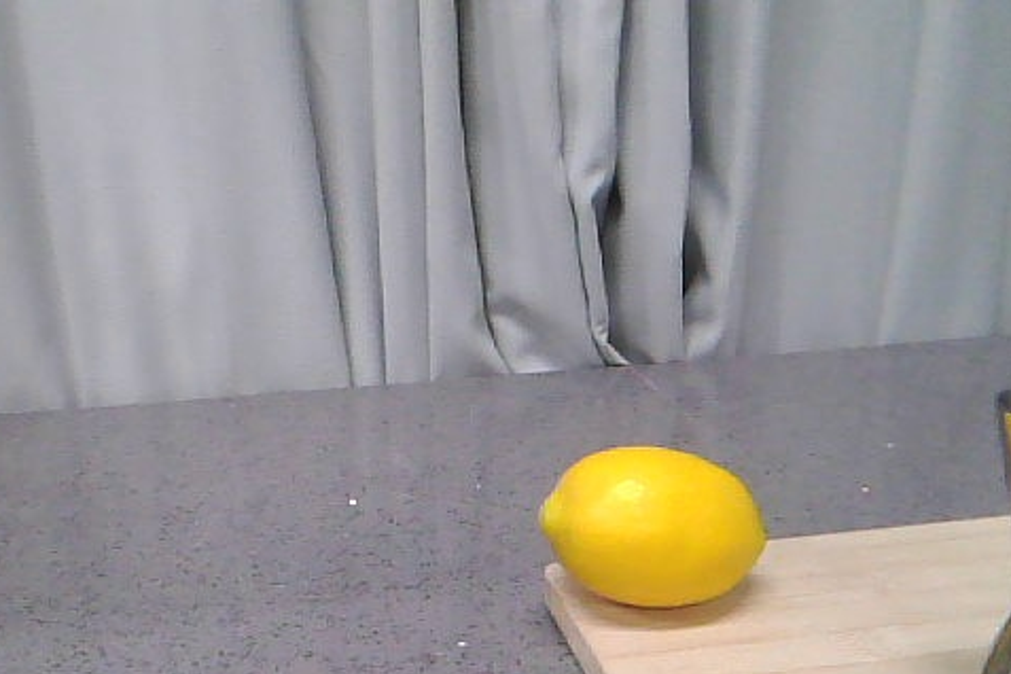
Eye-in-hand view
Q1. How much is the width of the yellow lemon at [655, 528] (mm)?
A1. 83 mm.

